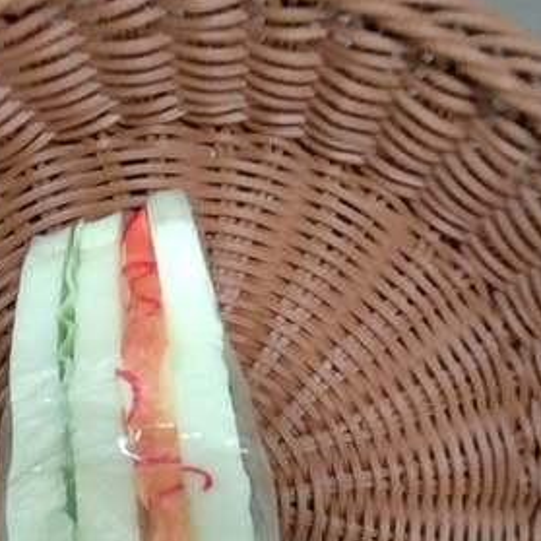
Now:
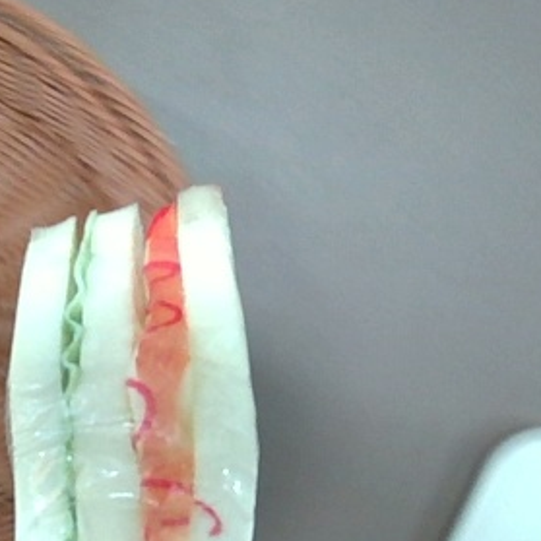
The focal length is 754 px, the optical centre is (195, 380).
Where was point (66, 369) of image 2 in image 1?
moved
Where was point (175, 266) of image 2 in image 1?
moved
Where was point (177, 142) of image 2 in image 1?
out of view
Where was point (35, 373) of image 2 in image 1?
moved
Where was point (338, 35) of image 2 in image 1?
out of view
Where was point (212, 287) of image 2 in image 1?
moved
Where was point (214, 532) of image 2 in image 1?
moved
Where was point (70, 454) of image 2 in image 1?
moved
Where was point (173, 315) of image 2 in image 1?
moved
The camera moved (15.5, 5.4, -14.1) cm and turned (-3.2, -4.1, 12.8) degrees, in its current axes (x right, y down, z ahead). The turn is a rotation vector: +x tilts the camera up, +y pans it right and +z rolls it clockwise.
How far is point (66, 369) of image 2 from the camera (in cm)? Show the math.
Same point in image 1: it moved, so can't triangulate
Estimated depth ~ 15.9 cm
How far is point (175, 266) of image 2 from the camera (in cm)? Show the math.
Same point in image 1: it moved, so can't triangulate
Estimated depth ~ 17.1 cm
